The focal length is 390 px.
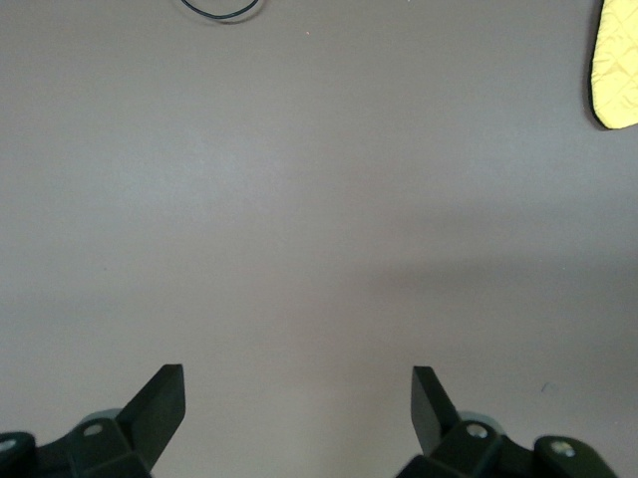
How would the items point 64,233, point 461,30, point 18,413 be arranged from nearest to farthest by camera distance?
point 461,30 → point 64,233 → point 18,413

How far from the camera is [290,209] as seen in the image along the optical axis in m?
0.604

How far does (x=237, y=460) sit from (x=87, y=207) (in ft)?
1.612

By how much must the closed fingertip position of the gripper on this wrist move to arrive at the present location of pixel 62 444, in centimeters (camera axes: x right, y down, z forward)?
(-6.1, -0.7, -5.9)

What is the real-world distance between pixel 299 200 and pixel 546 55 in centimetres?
42.9

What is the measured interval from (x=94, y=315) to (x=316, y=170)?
1.427 feet

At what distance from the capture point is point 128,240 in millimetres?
615

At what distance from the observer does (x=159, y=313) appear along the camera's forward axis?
63.0cm

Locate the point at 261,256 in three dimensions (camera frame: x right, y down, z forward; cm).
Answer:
(-9.6, 2.1, 61.5)

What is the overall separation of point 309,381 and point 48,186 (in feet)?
1.718

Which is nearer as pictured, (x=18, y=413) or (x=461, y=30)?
(x=461, y=30)

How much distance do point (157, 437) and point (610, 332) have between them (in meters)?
0.726

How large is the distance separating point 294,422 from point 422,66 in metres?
0.607

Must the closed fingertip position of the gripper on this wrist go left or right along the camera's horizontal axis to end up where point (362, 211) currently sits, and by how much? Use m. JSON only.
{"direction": "right", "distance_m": 0.073}

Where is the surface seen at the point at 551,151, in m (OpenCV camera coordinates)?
(0.352, -0.141, 0.588)

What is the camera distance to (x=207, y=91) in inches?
23.01

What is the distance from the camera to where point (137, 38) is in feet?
1.893

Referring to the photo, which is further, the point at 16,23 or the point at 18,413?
the point at 18,413

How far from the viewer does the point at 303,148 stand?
592 mm

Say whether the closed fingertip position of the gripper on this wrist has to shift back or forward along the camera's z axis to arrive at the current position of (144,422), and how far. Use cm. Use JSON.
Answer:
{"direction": "back", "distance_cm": 4.7}

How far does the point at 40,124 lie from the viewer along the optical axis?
595mm

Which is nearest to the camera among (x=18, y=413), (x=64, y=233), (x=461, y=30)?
(x=461, y=30)

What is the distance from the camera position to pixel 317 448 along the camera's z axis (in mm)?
656

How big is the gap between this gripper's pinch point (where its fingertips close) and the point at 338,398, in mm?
520

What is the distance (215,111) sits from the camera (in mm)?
588

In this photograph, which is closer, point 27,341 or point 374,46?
point 374,46

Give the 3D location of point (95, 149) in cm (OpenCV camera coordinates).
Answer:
(-35.4, -14.6, 59.8)
